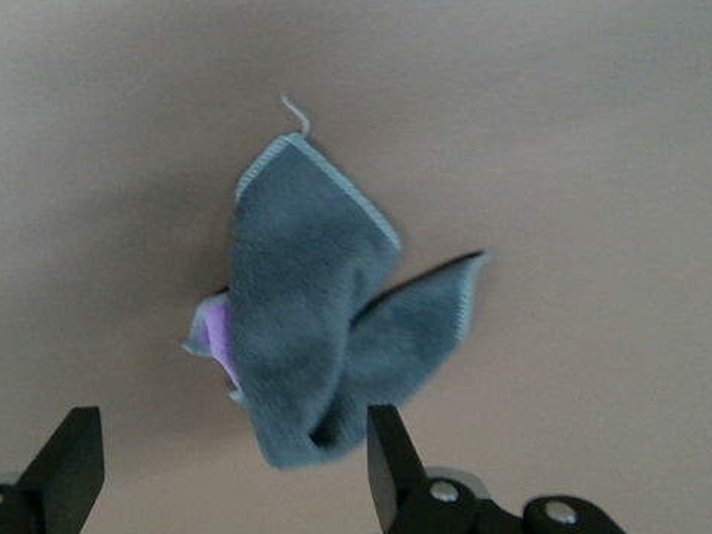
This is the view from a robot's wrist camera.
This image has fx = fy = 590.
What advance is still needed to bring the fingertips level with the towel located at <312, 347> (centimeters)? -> 14.6
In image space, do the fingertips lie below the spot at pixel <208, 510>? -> no
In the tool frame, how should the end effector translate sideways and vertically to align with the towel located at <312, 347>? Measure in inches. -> right by 1.3, then down by 1.2
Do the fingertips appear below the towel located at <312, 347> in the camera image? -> yes
